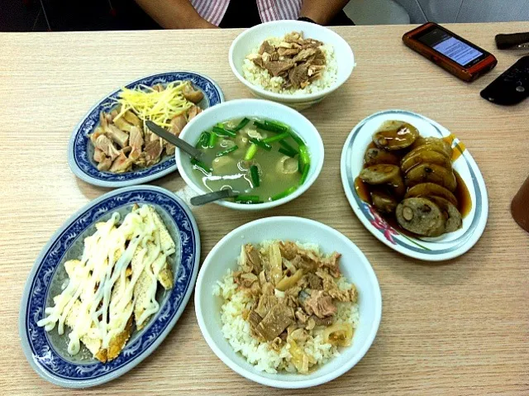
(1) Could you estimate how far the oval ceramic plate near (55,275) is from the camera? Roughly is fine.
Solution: 45 cm
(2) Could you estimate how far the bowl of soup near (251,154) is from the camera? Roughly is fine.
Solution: 52 cm
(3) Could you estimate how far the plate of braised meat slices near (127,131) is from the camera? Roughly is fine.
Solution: 55 cm
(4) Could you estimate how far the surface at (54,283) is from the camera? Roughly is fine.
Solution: 44 cm
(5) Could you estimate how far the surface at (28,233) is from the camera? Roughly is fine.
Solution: 49 cm
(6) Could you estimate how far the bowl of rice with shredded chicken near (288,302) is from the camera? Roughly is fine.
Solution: 42 cm
